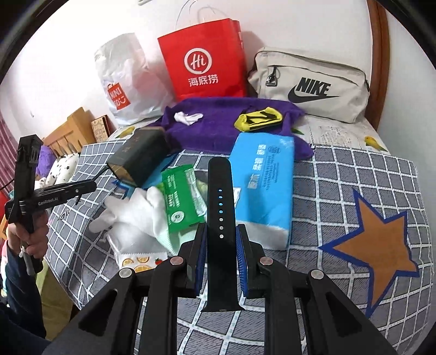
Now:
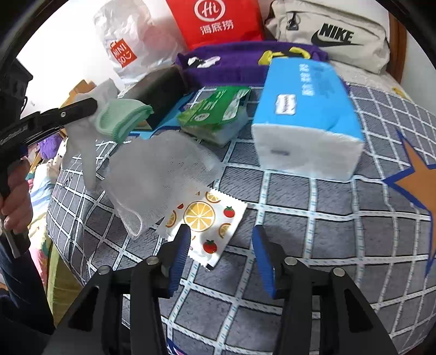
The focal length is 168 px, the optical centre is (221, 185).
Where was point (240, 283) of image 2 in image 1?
[195, 315]
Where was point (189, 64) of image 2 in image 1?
[175, 119]
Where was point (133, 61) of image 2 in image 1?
[127, 106]
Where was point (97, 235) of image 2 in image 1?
[94, 271]
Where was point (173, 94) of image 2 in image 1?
[158, 156]
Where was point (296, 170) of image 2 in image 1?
hidden
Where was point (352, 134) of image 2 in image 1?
[278, 224]
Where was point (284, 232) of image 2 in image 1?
hidden
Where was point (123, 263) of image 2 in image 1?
hidden
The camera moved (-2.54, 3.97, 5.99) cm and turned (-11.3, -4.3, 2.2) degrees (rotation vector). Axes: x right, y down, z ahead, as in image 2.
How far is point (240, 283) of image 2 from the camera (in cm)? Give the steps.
Match in image 1: (195, 315)
Lens distortion: too large to triangulate
Estimated depth ≈ 10.9 cm
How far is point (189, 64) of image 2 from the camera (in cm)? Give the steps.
Match in image 1: (175, 119)
Lens distortion: too large to triangulate
Estimated depth ≈ 33.6 cm
